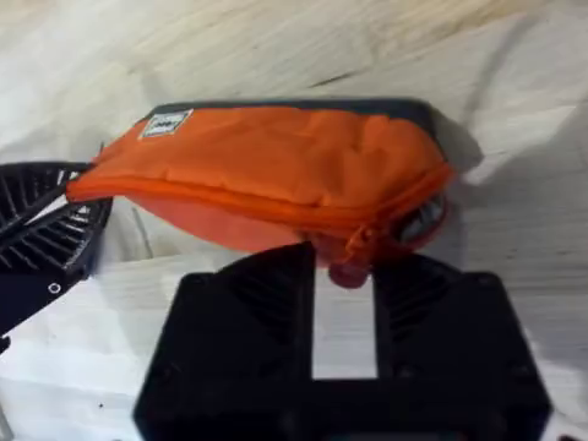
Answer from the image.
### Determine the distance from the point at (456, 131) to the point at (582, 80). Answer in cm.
6.0

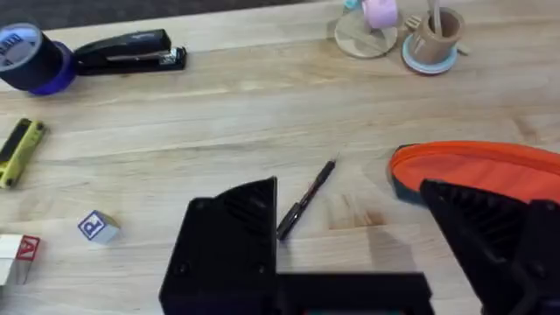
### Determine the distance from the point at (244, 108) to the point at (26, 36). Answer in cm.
36.9

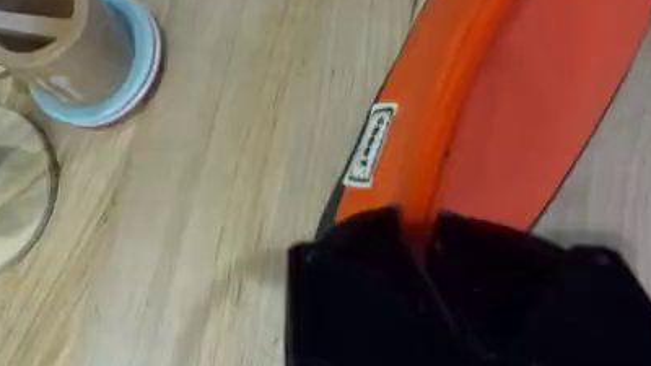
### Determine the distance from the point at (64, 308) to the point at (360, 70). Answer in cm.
20.1

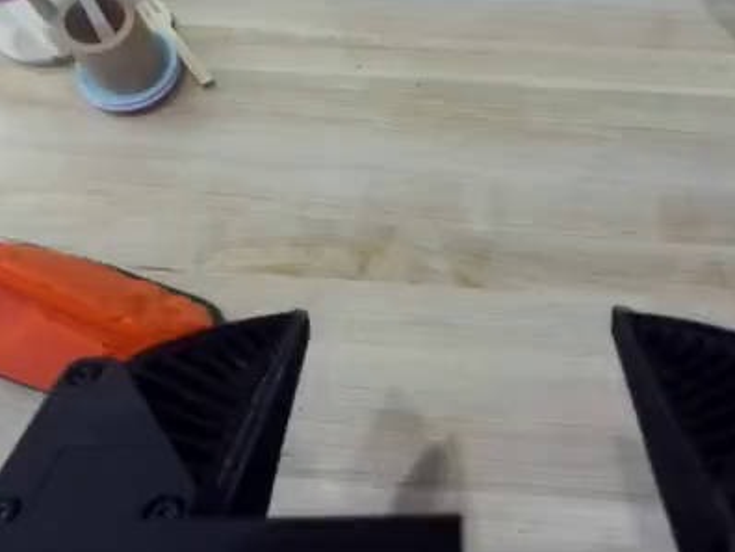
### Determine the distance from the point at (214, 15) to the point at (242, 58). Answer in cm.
5.7

